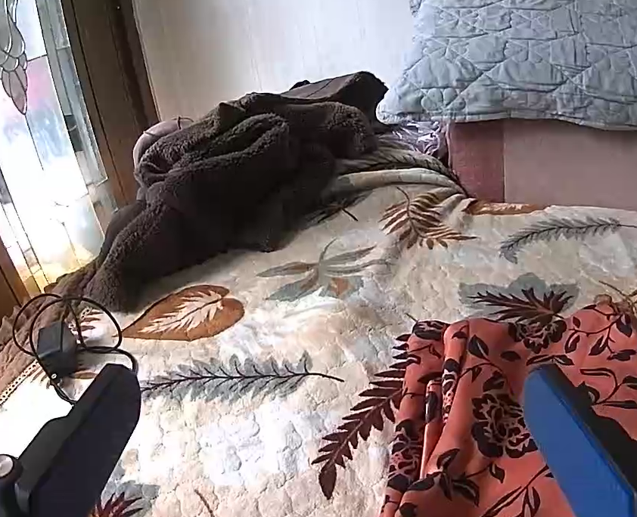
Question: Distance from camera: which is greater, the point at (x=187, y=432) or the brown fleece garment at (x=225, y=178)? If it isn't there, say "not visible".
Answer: The brown fleece garment at (x=225, y=178).

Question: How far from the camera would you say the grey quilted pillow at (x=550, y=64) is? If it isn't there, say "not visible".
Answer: Estimated at 61.1 centimeters.

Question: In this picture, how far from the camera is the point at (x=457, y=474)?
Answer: Somewhere near 29.0 centimeters.

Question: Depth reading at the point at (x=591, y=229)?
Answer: Looks like 62.3 centimeters.

